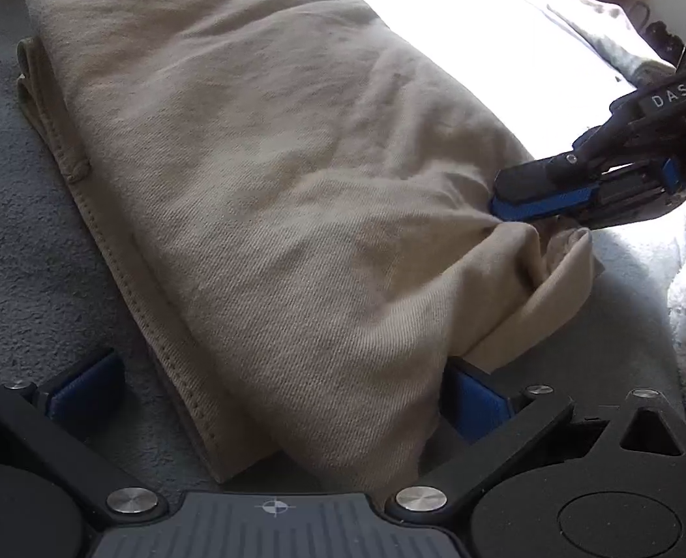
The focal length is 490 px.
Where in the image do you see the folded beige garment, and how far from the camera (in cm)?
(275, 155), 15.6 cm

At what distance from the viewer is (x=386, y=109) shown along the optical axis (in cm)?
20.5

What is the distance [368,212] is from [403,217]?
13 mm

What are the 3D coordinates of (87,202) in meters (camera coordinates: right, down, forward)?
(-0.086, -0.025, 0.148)

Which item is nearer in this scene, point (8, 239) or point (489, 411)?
point (489, 411)

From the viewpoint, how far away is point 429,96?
0.733ft

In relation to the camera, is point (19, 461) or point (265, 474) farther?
point (265, 474)

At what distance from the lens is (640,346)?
0.856 feet

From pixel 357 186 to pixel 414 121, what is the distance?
0.201ft

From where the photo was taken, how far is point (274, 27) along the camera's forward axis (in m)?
0.20

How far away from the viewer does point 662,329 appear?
28.6cm

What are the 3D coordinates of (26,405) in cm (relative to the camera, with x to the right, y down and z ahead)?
(-5.8, 2.5, 7.5)

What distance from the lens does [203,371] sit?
130 millimetres

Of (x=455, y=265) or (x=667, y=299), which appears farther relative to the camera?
(x=667, y=299)

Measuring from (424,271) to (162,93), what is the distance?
104 millimetres

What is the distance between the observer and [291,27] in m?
0.21

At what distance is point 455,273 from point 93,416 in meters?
0.11

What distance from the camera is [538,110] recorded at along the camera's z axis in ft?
1.24
